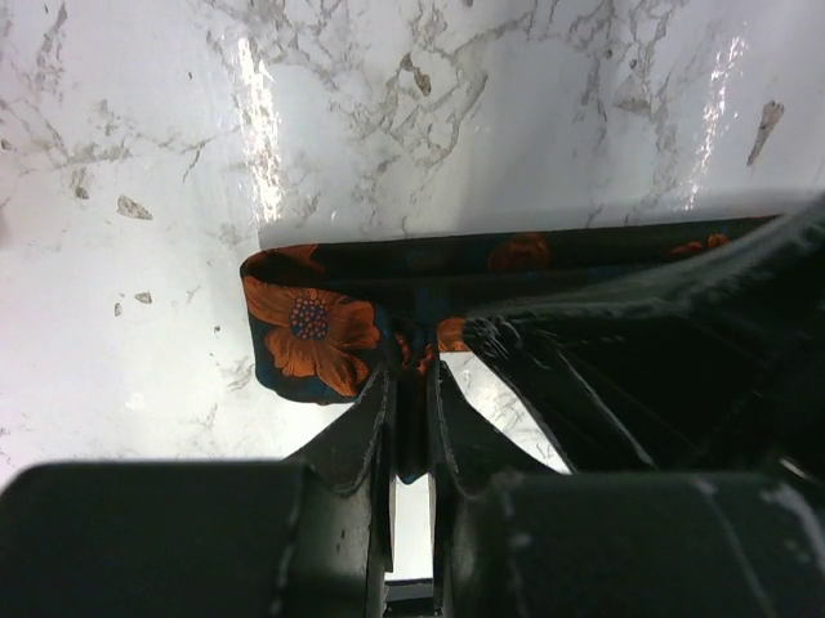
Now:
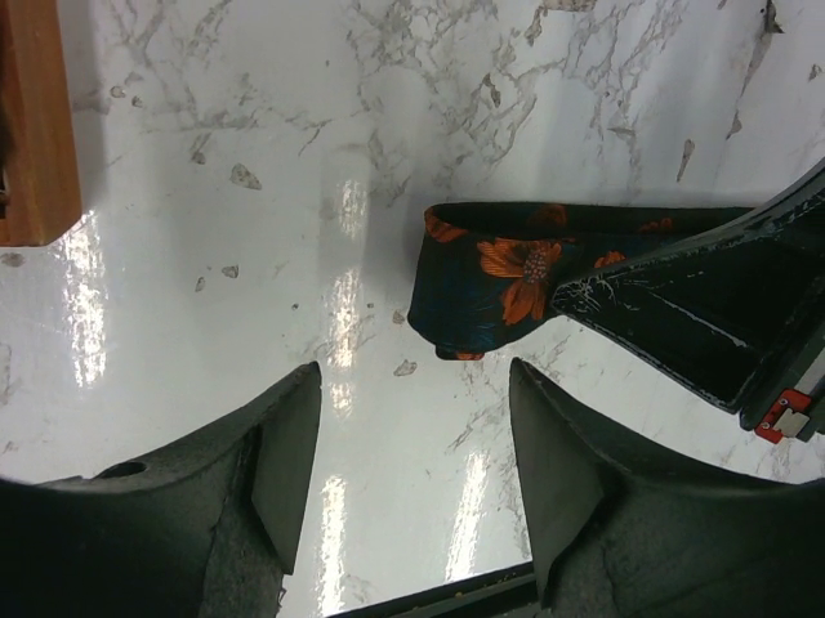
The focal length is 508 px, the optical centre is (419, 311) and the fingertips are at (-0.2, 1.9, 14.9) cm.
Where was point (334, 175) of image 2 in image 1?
[228, 198]
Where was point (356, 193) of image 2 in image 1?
[257, 215]
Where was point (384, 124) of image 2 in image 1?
[275, 136]
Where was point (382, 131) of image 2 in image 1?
[274, 145]
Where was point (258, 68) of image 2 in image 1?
[114, 93]
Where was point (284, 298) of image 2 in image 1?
[203, 320]
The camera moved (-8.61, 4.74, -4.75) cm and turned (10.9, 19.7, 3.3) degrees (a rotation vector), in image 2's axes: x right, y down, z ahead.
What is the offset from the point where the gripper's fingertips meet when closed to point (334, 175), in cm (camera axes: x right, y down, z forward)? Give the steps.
Match in image 1: (228, 198)
Lens distortion: small
Without the rotation = (228, 198) rotated by (-10.9, -19.7, -3.3) degrees = (-8, 302)
Shift in x = -8 - 334 = -342 px
Pixels from centre = -8 - 419 = -427 px
Depth = (focal length * move right - pixels from centre * move ahead) / shift = (508 * (-8.61) - (-427) * (-4.75)) / (-342) = (-4373.88 - 2028.25) / (-342) = -6402.13 / (-342) = 18.7 cm
Right of the camera = (x - centre x) * depth / focal length = (334 - 419) * 18.7 / 508 = -3.1 cm
Down from the camera = (y - centre y) * depth / focal length = (175 - 311) * 18.7 / 508 = -5.0 cm
From the fingertips = (right, down, depth) - fingertips = (-3.1, -5.0, 18.7) - (-0.2, 1.9, 14.9) = (-2.9, -6.9, 3.8) cm
Between the fingers? no
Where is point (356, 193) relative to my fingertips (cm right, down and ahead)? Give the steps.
Match in image 1: (257, 215)
Lens distortion: small
Without the rotation = (257, 215) rotated by (-10.9, -19.7, -3.3) degrees = (32, 321)
Shift in x = 32 - 356 = -324 px
Pixels from centre = 32 - 419 = -387 px
Depth = (focal length * move right - pixels from centre * move ahead) / shift = (508 * (-8.61) - (-387) * (-4.75)) / (-324) = (-4373.88 - 1838.25) / (-324) = -6212.13 / (-324) = 19.2 cm
Right of the camera = (x - centre x) * depth / focal length = (356 - 419) * 19.2 / 508 = -2.4 cm
Down from the camera = (y - centre y) * depth / focal length = (193 - 311) * 19.2 / 508 = -4.5 cm
From the fingertips = (right, down, depth) - fingertips = (-2.4, -4.5, 19.2) - (-0.2, 1.9, 14.9) = (-2.2, -6.4, 4.3) cm
Between the fingers? no
